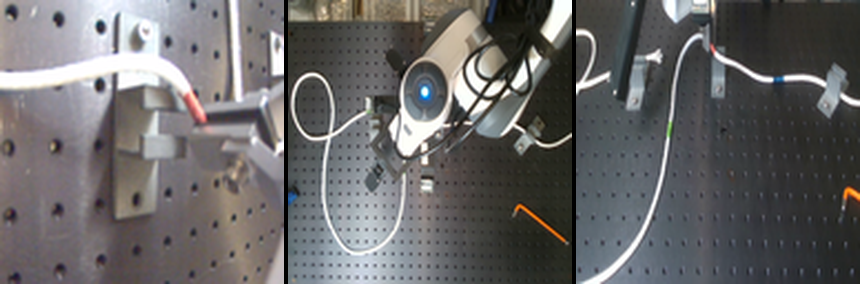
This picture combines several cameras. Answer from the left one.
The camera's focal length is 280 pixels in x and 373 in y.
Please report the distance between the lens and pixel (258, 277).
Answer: Approximately 25.4 cm.
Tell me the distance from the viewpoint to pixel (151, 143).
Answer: Estimated at 13.3 cm.
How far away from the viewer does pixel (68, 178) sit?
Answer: Estimated at 13.8 cm.
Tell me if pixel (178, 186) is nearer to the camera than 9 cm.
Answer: nope
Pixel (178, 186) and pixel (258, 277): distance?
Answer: About 14.2 cm.
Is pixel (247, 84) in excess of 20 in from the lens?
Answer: nope
